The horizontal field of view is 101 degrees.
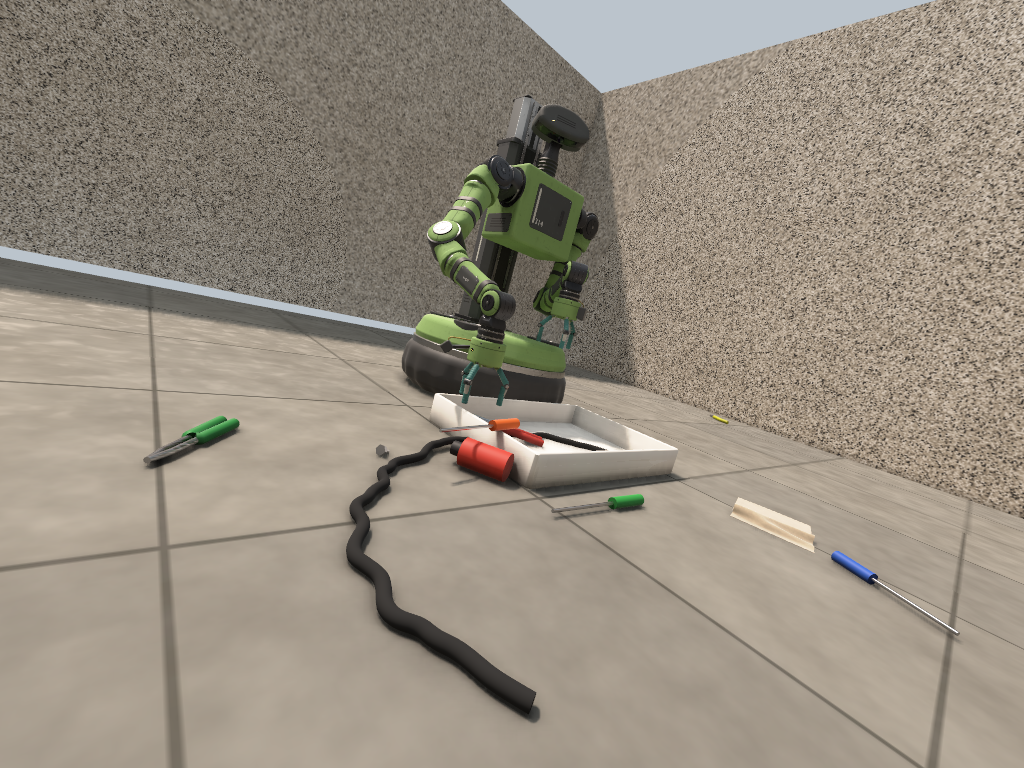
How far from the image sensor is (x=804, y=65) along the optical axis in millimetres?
2845

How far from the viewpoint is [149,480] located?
1.670 feet

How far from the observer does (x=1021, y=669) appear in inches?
23.87

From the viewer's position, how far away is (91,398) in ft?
2.249

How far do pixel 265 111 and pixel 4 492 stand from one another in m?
2.919

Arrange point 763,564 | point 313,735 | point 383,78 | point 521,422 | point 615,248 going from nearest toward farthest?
point 313,735 → point 763,564 → point 521,422 → point 383,78 → point 615,248

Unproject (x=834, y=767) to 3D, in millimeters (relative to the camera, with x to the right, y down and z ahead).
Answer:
(274, 326, 361)

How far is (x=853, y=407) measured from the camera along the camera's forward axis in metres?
2.493

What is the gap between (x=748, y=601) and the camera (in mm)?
595

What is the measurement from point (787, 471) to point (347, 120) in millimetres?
3239

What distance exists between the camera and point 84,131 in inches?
83.74

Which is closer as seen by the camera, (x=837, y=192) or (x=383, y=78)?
(x=837, y=192)

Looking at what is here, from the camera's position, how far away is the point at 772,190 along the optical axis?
2922 mm

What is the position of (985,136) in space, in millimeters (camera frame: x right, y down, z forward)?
(2448, -1280, 2196)

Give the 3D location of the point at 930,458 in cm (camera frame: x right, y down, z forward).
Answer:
(220.6, 39.3, 223.9)

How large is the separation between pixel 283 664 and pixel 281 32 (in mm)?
3365

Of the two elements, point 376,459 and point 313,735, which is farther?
point 376,459

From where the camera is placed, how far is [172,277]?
2498 mm

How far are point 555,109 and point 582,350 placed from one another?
110.75 inches

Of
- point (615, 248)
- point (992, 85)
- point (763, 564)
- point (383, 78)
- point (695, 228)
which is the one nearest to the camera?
point (763, 564)

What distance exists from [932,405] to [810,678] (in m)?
2.615

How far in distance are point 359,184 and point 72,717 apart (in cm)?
327.8

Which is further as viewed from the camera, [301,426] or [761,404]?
[761,404]
